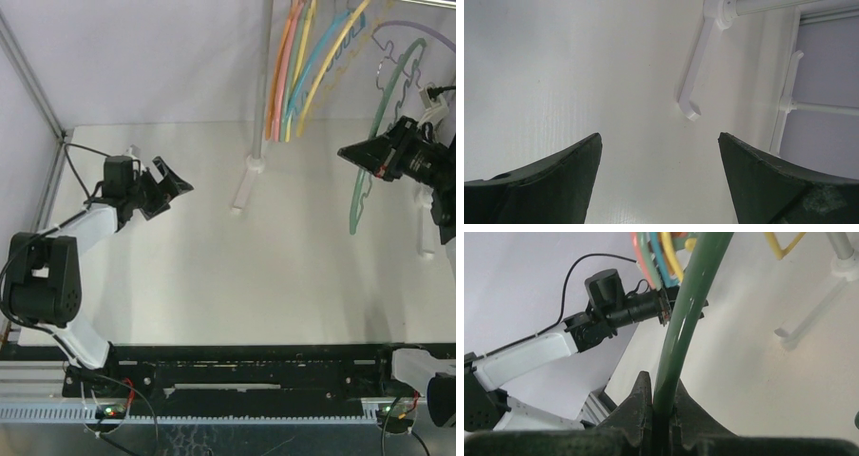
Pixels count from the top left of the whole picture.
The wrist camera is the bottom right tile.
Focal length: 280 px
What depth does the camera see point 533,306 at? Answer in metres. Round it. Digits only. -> 0.83
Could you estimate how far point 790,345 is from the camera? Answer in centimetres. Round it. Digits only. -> 52
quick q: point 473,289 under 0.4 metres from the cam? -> no
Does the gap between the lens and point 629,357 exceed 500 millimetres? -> yes
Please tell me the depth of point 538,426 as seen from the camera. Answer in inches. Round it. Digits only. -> 23
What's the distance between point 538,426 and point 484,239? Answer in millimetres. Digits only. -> 507
